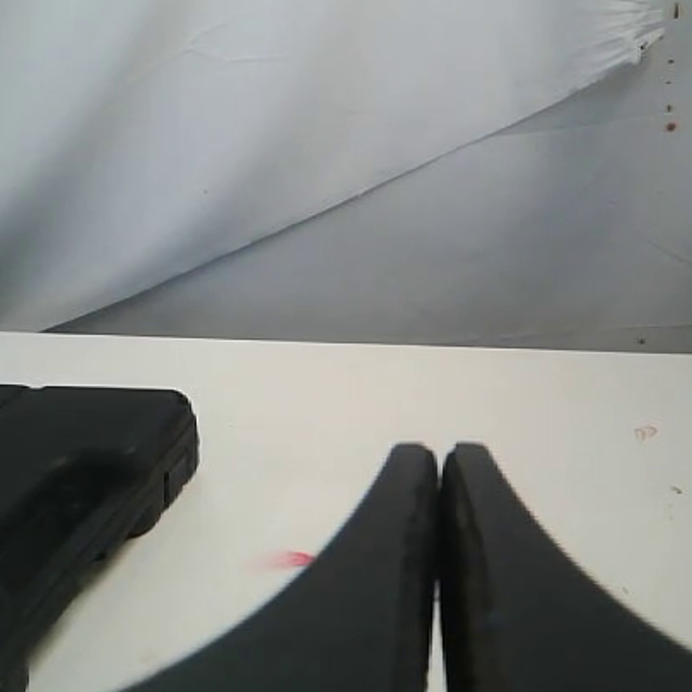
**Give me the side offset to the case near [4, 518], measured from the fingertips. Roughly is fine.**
21 centimetres to the left

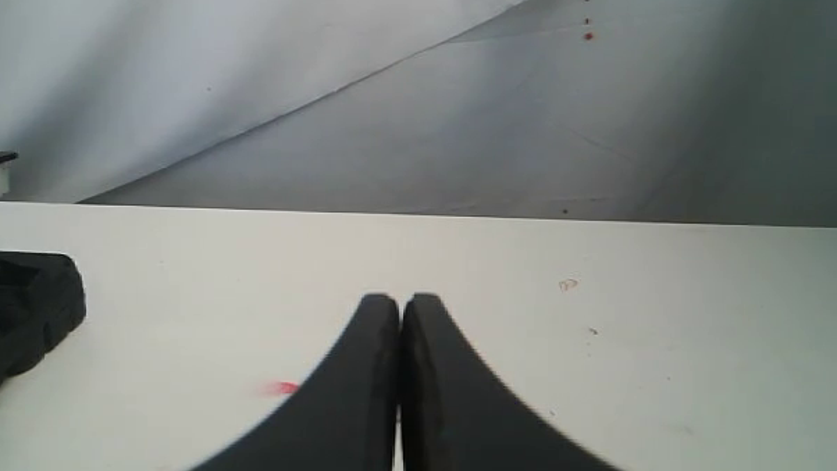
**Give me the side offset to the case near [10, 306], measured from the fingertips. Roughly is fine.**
25 centimetres to the left

